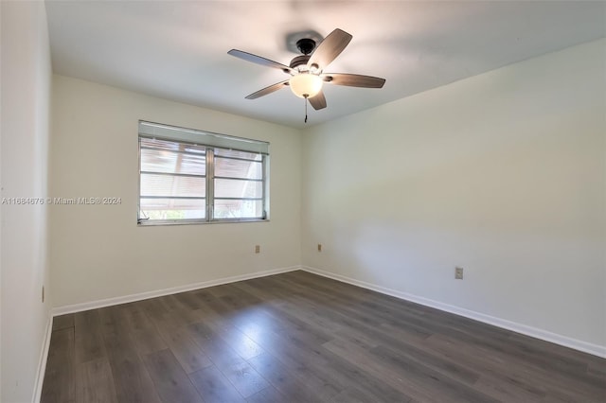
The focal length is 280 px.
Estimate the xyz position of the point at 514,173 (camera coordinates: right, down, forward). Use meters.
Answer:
(1.93, -0.25, 2.53)

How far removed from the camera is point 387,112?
139 inches

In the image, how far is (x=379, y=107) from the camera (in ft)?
11.8

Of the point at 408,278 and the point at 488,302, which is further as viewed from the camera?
the point at 408,278

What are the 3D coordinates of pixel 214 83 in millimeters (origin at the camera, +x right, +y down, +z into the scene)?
(-934, -1243, 2926)

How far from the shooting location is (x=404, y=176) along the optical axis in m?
3.36

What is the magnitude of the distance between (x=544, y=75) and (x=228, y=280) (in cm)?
412

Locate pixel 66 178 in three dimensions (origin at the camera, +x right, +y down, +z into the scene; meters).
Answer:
(-2.41, -0.24, 2.83)

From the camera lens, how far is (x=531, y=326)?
2.42m

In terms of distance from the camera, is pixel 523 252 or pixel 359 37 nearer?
pixel 359 37

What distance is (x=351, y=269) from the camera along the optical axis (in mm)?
3941

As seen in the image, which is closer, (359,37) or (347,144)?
(359,37)

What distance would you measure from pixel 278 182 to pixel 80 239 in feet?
8.63

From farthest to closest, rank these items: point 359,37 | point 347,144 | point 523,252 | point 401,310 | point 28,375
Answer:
point 347,144 → point 401,310 → point 523,252 → point 359,37 → point 28,375

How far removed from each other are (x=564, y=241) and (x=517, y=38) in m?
1.67

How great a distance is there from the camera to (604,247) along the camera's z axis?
212 centimetres

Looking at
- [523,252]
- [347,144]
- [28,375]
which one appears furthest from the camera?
[347,144]

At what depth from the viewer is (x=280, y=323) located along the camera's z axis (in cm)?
263

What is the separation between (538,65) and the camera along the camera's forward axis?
240 centimetres

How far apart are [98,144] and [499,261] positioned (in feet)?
13.9

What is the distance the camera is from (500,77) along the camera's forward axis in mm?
2604

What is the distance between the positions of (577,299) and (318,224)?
3008 millimetres

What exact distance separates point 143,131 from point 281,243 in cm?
251
